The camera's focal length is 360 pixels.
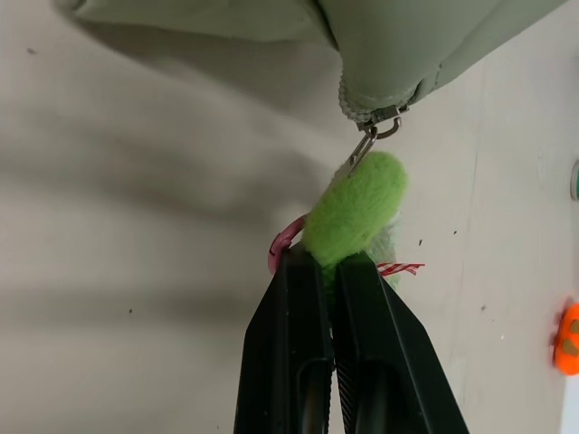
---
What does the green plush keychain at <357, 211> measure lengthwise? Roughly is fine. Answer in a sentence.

The physical length of the green plush keychain at <357, 211> comes to roughly 29 millimetres.

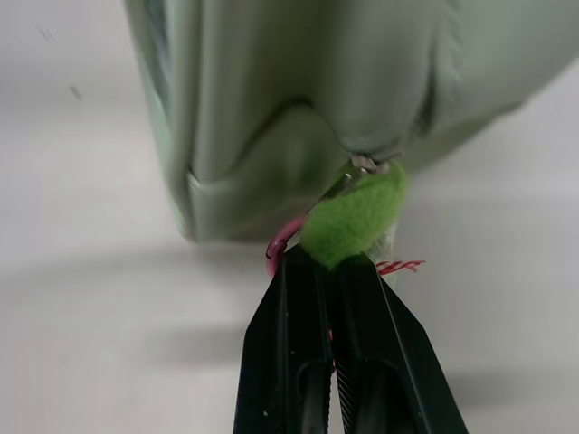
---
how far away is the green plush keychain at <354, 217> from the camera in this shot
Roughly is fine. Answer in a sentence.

By my estimate, the green plush keychain at <354, 217> is 74 millimetres from the camera.

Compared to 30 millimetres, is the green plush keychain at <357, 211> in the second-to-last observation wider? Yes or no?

no

